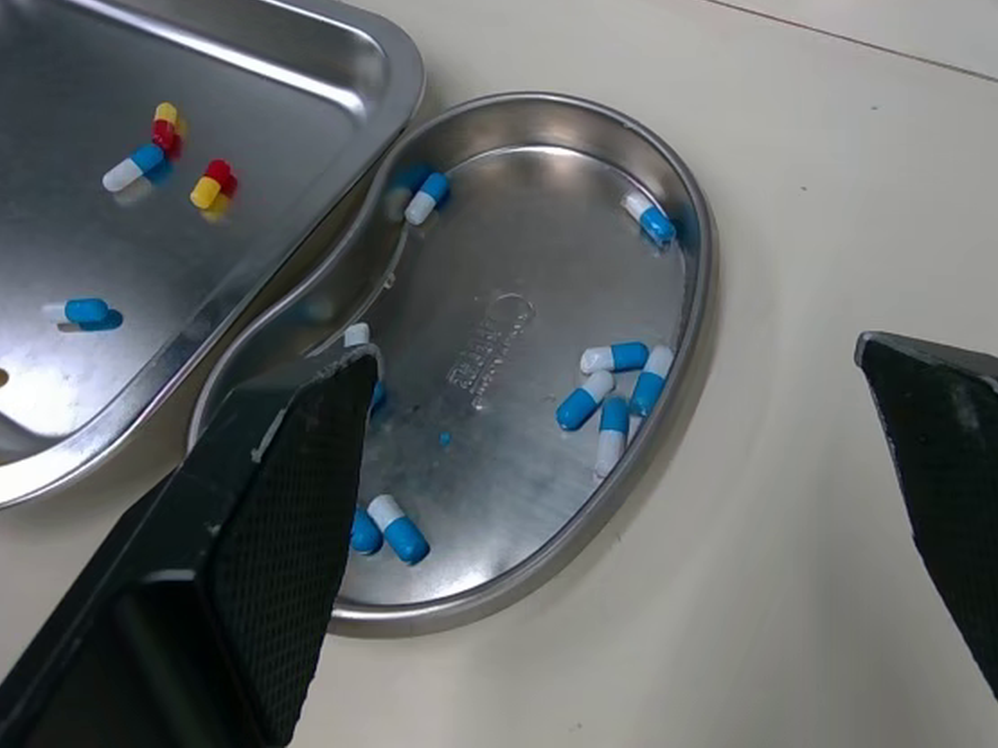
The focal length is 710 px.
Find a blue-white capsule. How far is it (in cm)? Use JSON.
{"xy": [651, 380], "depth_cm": 19.7}
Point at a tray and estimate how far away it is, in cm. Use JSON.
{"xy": [484, 302], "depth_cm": 22.1}
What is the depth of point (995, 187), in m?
0.237
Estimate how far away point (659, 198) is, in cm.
23.1
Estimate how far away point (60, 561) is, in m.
0.181
